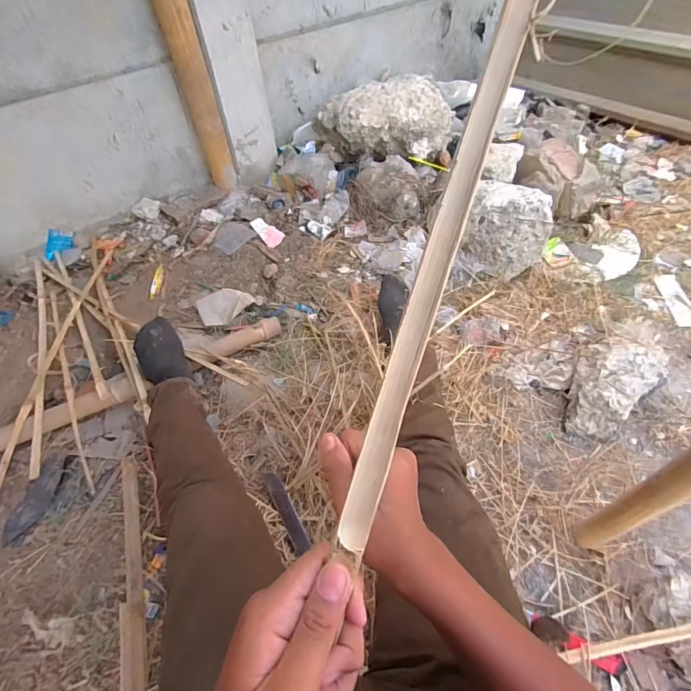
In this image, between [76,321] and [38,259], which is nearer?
[76,321]

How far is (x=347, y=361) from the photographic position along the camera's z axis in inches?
39.27

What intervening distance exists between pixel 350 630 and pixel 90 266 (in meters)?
1.436

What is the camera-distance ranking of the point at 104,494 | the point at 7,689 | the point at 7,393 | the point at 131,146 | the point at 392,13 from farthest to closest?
the point at 392,13, the point at 131,146, the point at 7,393, the point at 104,494, the point at 7,689

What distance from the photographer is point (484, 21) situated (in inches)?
66.18

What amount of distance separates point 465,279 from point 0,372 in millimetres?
1238

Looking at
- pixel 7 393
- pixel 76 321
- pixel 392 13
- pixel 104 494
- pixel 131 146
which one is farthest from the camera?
pixel 392 13

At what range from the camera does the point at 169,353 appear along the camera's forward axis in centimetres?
95.1

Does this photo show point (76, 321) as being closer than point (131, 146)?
Yes

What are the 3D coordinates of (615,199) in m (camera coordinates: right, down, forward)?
(0.868, -0.471, 1.260)

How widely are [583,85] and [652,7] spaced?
33.6 centimetres

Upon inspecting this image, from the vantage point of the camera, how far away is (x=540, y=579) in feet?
2.331

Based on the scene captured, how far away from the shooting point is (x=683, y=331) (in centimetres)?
104.0

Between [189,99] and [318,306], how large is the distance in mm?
781

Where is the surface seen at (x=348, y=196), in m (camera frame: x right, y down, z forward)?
(0.013, -0.524, 1.403)

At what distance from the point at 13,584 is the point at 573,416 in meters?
1.129

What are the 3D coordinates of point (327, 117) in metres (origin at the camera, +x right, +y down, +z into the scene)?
(-0.060, -0.797, 1.390)

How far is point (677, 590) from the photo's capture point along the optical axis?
63.2 cm

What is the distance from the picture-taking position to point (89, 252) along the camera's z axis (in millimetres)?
1352

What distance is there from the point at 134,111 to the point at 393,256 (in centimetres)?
91.4

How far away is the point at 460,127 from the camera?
1.505 metres

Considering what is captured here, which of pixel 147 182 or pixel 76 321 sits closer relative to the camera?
pixel 76 321

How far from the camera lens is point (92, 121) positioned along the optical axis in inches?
47.22
